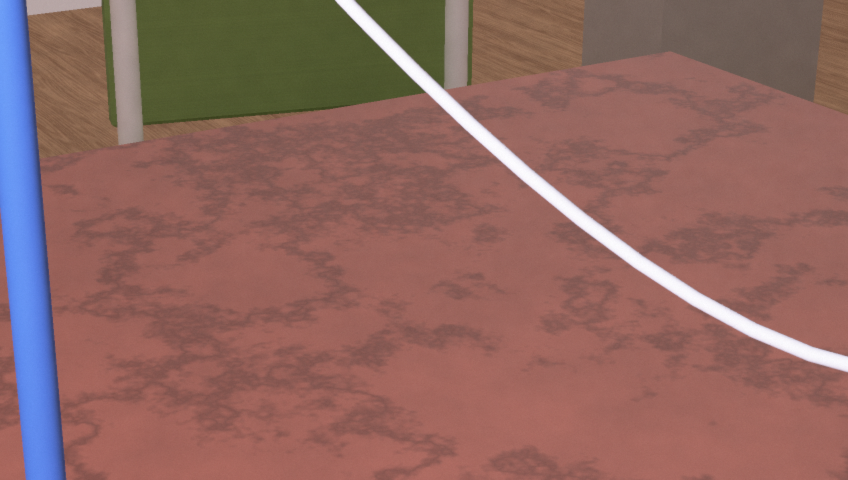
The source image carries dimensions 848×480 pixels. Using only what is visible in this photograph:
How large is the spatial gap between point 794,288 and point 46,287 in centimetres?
49.9

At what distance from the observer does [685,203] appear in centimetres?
100.3

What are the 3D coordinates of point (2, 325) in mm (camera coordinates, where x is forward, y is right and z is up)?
(831, -214, -43)

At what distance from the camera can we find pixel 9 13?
18.13 inches

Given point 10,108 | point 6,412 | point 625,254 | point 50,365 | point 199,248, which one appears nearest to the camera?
point 625,254

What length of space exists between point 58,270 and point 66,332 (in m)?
0.082

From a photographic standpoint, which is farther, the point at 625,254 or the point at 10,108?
the point at 10,108

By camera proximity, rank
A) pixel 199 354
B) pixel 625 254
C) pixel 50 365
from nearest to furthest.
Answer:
pixel 625 254 → pixel 50 365 → pixel 199 354

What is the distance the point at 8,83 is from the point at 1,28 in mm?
16

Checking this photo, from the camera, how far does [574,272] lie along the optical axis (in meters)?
0.901

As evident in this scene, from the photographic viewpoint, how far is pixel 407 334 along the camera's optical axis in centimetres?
82.5

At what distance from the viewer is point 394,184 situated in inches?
40.57

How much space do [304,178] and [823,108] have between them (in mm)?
398

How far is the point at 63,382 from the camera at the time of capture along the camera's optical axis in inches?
30.42

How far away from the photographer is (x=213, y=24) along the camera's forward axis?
180.3cm

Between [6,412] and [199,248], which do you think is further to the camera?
[199,248]

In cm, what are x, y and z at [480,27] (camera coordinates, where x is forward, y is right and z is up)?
(448.1, 15.4, 58.1)

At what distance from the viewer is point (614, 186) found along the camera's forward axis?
1030 mm

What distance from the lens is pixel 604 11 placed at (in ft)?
7.488

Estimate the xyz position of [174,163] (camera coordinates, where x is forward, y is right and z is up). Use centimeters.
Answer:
(106.4, -16.2, 5.0)

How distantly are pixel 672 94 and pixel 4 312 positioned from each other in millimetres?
565

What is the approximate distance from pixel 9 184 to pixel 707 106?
786 mm

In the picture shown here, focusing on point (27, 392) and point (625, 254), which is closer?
point (625, 254)
